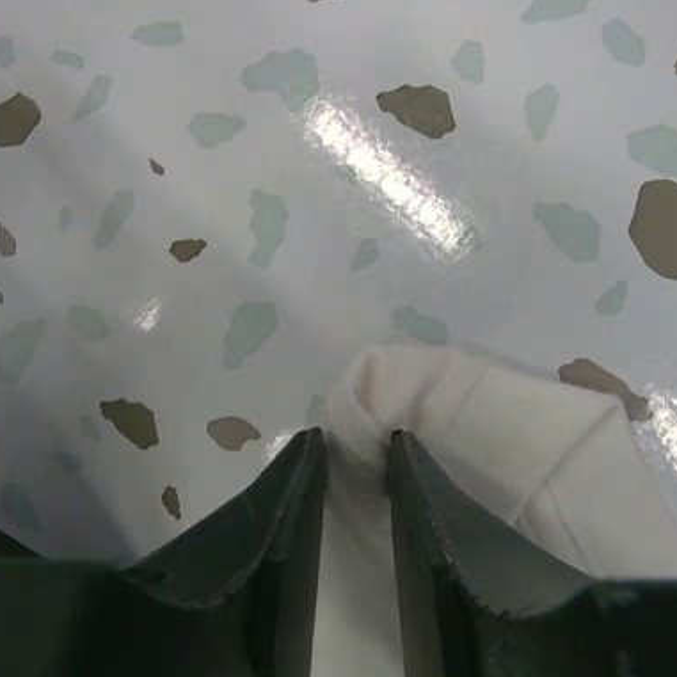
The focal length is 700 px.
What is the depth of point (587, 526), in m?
0.151
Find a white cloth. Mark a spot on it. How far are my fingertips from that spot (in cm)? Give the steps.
Where the fingertips would meet: at (354, 447), depth ≈ 14.9 cm
White cloth: at (546, 453), depth ≈ 15.2 cm
Forward = object depth − fingertip depth = 15.2 − 14.9 = 0.3 cm
Right of the fingertips ≈ 4.2 cm
Down from the fingertips ≈ 0.2 cm
Straight-line distance = √(forward² + right² + down²) = √(0.3² + 4.2² + 0.2²) = 4.2 cm
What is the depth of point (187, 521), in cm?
18.0
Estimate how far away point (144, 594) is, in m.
0.036
